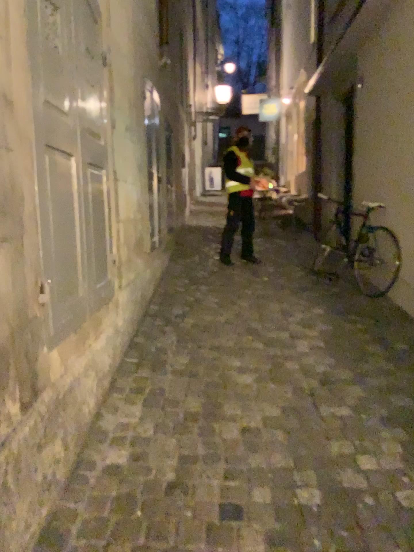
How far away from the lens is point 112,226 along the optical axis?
2.93 m

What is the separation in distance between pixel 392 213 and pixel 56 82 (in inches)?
128

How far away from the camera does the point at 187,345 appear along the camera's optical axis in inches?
127

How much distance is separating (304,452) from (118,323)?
144 centimetres

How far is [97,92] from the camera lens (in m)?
2.48

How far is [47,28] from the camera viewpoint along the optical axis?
1729mm

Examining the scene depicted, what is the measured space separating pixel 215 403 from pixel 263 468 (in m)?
0.56

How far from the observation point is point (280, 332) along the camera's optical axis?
11.5ft

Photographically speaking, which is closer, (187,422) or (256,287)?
(187,422)

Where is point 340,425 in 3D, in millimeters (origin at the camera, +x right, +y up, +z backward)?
(666, -766, -2248)

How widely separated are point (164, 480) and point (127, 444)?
0.98ft

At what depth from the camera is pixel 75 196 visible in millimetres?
2100

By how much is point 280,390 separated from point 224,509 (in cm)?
99

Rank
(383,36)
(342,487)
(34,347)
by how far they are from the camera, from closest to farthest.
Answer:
(34,347) → (342,487) → (383,36)

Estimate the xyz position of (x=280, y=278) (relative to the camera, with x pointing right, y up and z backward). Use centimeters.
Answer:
(82, -9, -499)

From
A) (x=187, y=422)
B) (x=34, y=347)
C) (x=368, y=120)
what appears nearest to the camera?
(x=34, y=347)

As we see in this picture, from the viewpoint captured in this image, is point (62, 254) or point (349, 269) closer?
point (62, 254)

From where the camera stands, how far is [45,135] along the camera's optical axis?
1.70 meters

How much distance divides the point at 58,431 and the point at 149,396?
0.79 metres

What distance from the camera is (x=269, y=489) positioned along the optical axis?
1.81m

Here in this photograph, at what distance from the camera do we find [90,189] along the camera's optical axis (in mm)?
2381

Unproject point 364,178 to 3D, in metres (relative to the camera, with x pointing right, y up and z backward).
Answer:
(1.61, 0.92, -4.61)

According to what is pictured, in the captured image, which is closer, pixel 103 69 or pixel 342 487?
pixel 342 487
